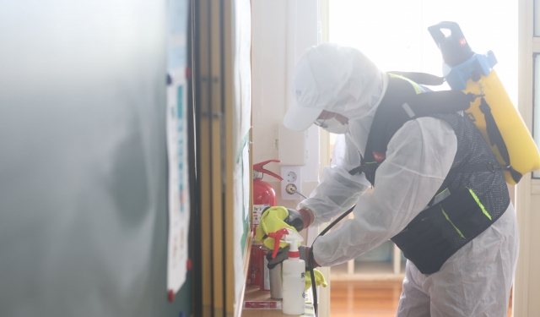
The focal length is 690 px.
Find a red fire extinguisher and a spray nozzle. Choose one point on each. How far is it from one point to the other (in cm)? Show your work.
Red fire extinguisher: at (258, 207), depth ≈ 261.7 cm
Spray nozzle: at (288, 239), depth ≈ 208.0 cm
Offset across the image ≈ 11.4 cm
Depth offset = 261.7 - 208.0 = 53.7 cm
Distance = sqrt(offset across the image^2 + depth offset^2) = sqrt(11.4^2 + 53.7^2) = 54.9 cm
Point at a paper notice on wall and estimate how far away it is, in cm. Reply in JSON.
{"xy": [178, 183], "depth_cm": 143.6}
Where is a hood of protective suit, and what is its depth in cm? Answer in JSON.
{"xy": [334, 86], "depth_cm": 217.0}
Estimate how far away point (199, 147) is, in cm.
155.7
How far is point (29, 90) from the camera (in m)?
1.020
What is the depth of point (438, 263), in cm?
216.2
